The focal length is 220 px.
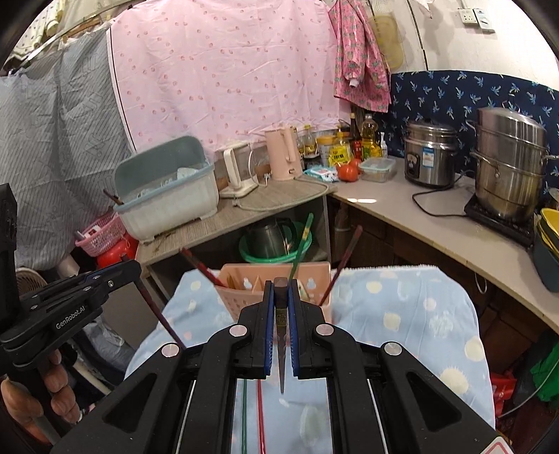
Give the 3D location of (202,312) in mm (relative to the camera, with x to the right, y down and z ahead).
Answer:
(-183, 200, 469)

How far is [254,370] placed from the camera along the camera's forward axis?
0.198ft

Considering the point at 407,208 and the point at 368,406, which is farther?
the point at 407,208

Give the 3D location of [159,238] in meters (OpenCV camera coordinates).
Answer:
(-0.449, 0.042, 0.739)

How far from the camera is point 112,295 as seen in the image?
64.5 cm

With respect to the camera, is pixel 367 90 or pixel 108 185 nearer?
pixel 108 185

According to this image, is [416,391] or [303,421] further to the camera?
[303,421]

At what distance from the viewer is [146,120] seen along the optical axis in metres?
0.753

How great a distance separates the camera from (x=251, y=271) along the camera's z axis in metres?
0.380

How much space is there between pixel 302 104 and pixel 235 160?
0.533 meters

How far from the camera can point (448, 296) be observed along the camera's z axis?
33.0 cm

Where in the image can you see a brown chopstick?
(281, 346)

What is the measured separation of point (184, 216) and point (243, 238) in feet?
1.223

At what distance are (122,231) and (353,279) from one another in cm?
89.9

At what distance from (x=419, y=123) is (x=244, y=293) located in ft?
2.874

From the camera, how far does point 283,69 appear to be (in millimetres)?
921

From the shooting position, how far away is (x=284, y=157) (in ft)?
3.117

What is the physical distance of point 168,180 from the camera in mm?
842
